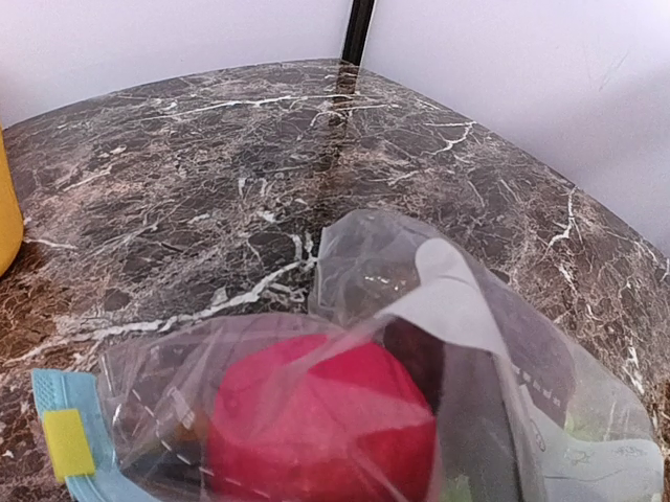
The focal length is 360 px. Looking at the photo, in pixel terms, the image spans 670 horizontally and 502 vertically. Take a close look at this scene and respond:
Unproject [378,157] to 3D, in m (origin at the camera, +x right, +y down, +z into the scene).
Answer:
(0.050, -0.090, 0.332)

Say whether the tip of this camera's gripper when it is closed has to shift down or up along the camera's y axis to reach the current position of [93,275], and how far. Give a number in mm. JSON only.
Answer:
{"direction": "up", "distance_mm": 40}

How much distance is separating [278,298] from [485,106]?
1.689ft

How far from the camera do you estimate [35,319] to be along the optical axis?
0.150 metres

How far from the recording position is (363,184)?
0.957 ft

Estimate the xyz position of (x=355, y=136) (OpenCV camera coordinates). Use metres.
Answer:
(0.030, -0.119, 0.355)

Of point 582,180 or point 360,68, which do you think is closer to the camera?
point 582,180

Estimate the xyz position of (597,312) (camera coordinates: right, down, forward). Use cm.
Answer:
(21.6, 4.8, 22.7)

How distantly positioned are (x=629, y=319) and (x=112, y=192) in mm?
432

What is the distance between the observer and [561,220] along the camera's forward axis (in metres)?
0.318

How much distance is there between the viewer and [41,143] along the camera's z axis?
10.67 inches

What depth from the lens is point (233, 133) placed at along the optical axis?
0.322 metres

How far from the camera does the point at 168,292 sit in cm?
18.4

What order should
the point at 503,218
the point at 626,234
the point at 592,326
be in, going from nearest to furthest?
the point at 592,326 → the point at 503,218 → the point at 626,234

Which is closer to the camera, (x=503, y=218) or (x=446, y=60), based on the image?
(x=503, y=218)

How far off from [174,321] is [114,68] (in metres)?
0.402

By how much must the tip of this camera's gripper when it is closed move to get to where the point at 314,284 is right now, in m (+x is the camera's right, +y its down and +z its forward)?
(-0.009, -0.035, 0.113)

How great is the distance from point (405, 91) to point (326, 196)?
1.119 ft

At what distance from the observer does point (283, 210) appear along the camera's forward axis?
0.249 m

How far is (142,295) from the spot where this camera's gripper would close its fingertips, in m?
0.138

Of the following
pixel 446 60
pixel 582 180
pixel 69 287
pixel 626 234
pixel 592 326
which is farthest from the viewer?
pixel 446 60

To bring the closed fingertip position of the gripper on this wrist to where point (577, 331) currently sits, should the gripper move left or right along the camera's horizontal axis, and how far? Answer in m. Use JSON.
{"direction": "right", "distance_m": 0.177}

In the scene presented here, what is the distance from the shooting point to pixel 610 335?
212mm

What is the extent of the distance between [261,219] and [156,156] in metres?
0.123

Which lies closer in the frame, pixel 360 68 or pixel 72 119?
pixel 72 119

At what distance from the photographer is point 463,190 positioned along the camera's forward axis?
0.315 metres

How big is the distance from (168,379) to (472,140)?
1.426 ft
